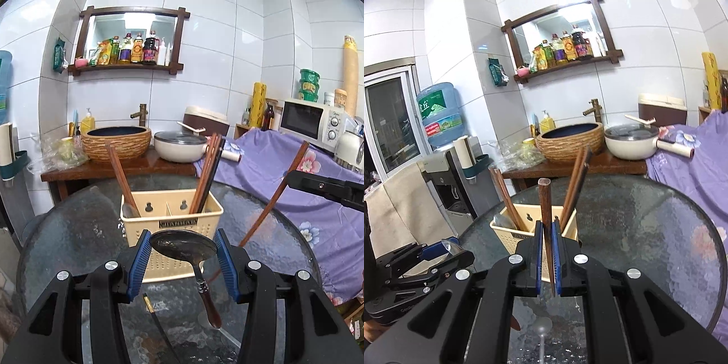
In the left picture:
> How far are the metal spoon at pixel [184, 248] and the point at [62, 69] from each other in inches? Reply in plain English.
A straight line from the metal spoon at pixel [184, 248] to the point at [62, 69] would be 42.6 in long.
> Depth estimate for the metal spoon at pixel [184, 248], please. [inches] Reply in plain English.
Seen from the camera, the metal spoon at pixel [184, 248] lies at a depth of 4.4 in.
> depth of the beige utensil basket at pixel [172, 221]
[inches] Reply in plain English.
The beige utensil basket at pixel [172, 221] has a depth from the camera of 8.8 in.
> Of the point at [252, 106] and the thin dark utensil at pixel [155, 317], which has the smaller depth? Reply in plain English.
Of the point at [252, 106] and the thin dark utensil at pixel [155, 317], the lower depth value goes to the thin dark utensil at pixel [155, 317].
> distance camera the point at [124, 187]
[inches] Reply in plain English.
The camera's distance to the point at [124, 187] comes out to 9.9 in.
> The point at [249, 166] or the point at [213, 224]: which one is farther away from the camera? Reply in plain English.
Between the point at [249, 166] and the point at [213, 224], the greater distance from the camera belongs to the point at [249, 166].
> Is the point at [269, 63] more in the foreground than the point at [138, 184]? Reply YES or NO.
NO
